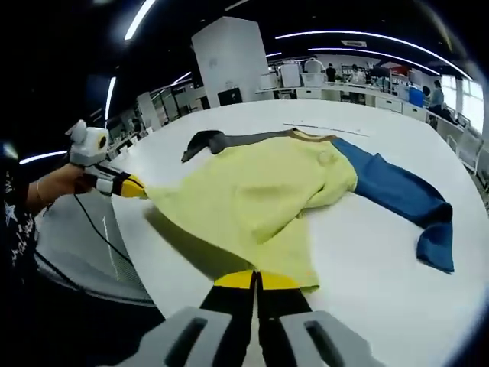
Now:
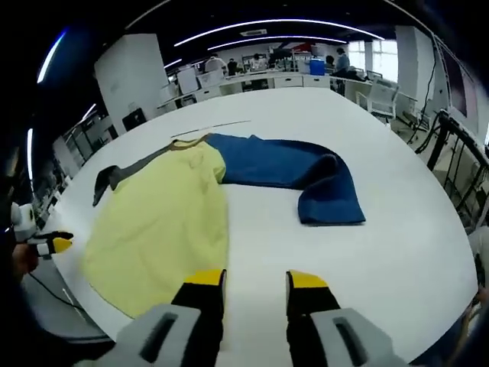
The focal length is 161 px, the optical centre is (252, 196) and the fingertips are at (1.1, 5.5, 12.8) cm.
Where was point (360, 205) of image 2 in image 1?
[452, 255]
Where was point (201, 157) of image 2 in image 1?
[330, 156]
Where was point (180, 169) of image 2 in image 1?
[306, 159]
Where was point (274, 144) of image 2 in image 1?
[397, 170]
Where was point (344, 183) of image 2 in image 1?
[448, 232]
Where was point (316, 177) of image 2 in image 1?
[434, 219]
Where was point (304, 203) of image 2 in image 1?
[423, 240]
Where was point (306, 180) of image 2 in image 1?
[426, 218]
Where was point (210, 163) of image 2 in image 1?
[341, 166]
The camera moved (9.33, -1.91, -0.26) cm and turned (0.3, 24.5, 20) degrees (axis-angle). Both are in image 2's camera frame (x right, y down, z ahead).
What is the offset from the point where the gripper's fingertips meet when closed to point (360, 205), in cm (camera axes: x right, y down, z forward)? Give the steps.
Match in image 1: (452, 255)
Lens distortion: too large to triangulate
Depth by eye ≈ 18.0 cm
Right of the camera ≈ 14.4 cm
Down from the camera ≈ 1.2 cm
From the fingertips = (right, down, depth) − fingertips = (14.4, 1.2, 18.0) − (1.1, 5.5, 12.8) = (13.3, -4.3, 5.2) cm
If I closed now, would that point be between the fingertips? no
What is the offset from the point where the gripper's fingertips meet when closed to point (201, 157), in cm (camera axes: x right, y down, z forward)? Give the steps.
Match in image 1: (330, 156)
Lens distortion: too large to triangulate
Depth by eye ≈ 31.1 cm
Right of the camera ≈ -10.5 cm
Down from the camera ≈ -8.0 cm
From the fingertips = (right, down, depth) − fingertips = (-10.5, -8.0, 31.1) − (1.1, 5.5, 12.8) = (-11.6, -13.5, 18.3) cm
If I closed now, would that point be between the fingertips? no
